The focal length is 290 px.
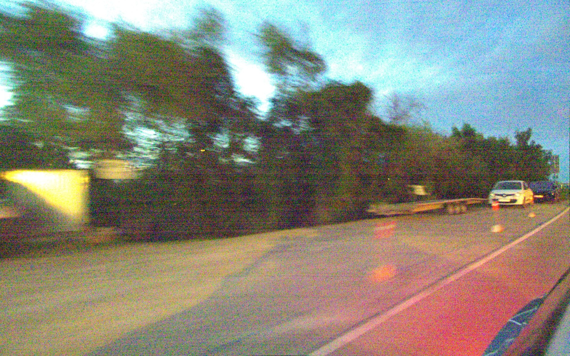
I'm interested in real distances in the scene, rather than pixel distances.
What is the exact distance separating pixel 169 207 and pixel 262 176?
4.75 m

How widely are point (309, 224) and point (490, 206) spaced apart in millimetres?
10932

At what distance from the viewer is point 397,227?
958 cm

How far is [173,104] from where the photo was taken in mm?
7465

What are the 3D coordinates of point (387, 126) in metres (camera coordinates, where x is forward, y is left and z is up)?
(14.18, -5.14, 2.22)

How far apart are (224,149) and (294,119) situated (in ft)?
11.0

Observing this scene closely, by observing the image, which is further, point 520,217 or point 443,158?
point 443,158

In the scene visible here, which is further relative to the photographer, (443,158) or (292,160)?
(443,158)

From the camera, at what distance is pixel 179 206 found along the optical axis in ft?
35.8

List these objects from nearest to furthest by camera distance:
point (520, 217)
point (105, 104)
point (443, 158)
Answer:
point (105, 104) < point (520, 217) < point (443, 158)

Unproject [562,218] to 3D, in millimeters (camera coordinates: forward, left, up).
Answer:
(11236, -10720, -1614)

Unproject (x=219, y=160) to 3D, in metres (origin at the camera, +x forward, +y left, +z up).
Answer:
(12.29, 2.59, 0.58)

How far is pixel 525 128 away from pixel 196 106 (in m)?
36.3

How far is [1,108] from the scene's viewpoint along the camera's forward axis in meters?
9.20

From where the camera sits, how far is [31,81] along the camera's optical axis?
285 inches

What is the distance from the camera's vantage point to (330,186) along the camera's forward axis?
517 inches

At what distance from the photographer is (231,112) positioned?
11.1 m

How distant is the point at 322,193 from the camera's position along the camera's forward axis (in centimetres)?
1306

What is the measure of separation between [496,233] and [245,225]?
335 inches

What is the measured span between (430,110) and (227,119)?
38.6 ft

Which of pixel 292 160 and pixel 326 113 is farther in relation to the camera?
pixel 292 160

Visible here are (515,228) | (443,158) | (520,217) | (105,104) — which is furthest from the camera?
(443,158)

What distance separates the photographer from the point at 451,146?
754 inches
